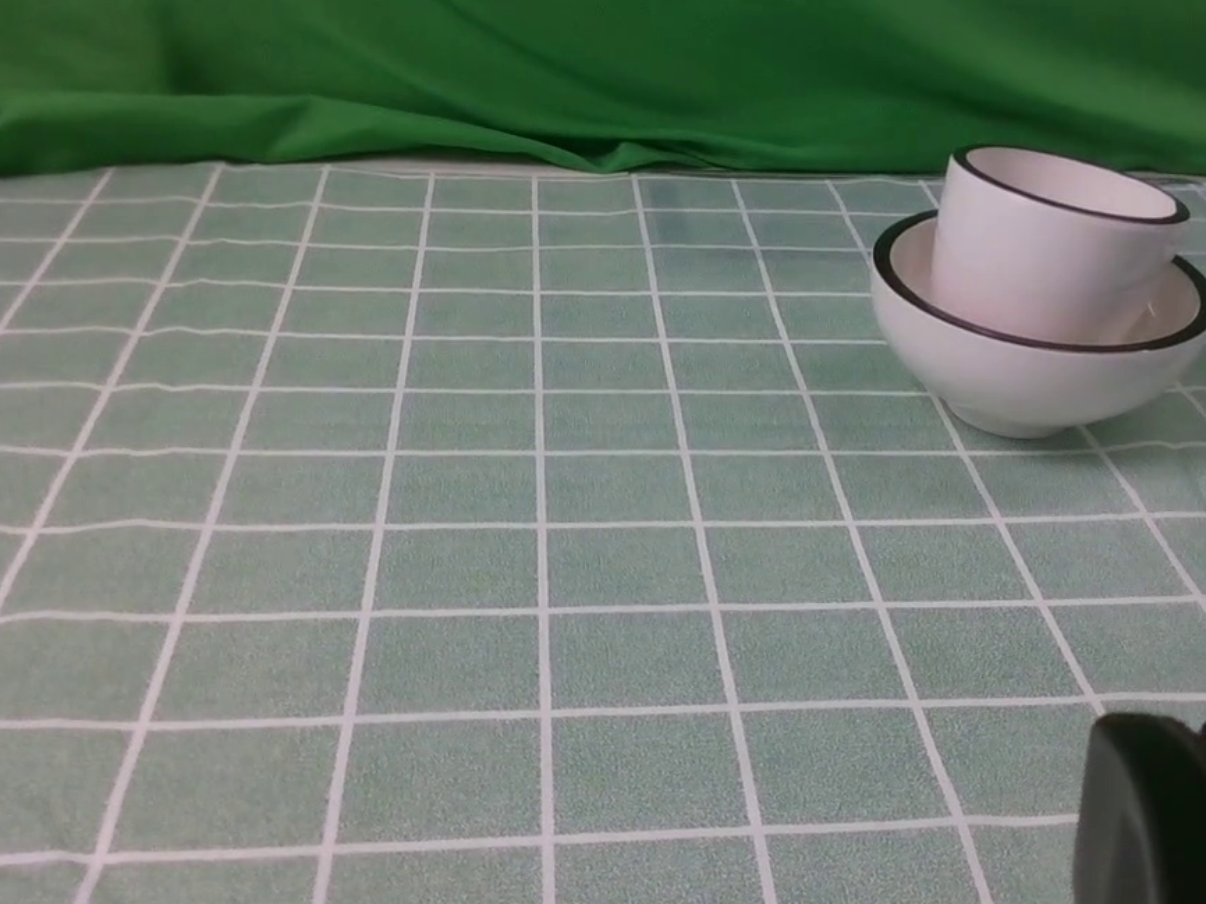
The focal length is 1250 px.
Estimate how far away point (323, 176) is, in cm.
57.9
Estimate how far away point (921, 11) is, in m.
0.603
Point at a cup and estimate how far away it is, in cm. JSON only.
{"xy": [1057, 230], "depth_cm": 38.0}
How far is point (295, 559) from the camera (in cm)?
35.4
